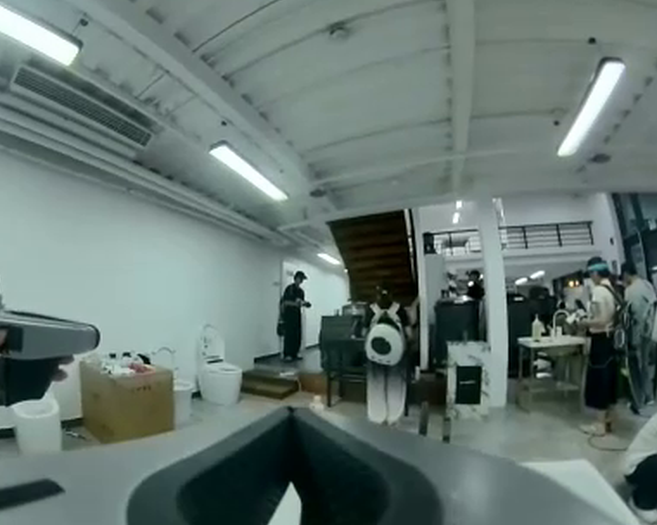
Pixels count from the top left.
From this vantage point, how far off is point [216, 42]?
a: 2.68 m
b: 9.81 m
c: 5.13 m
d: 1.40 m
d: 1.40 m
need distance point [177, 206] to point [208, 185]
a: 0.24 m
b: 0.52 m
c: 0.35 m
b: 0.52 m
Is point [446, 299] less than 6.1 m out from the lens?
a: No
b: Yes
b: Yes
Give the range difference of point [208, 185] relative to point [389, 401].
a: 0.52 m
b: 0.90 m
c: 1.57 m
b: 0.90 m
Compute the depth of point [303, 185] in camera coordinates.
a: 1.84 m
b: 8.81 m
c: 5.23 m
d: 3.11 m
d: 3.11 m
Camera distance of point [177, 206]?
a: 6.28 m
b: 26.31 m
c: 12.85 m
d: 3.07 m
d: 3.07 m
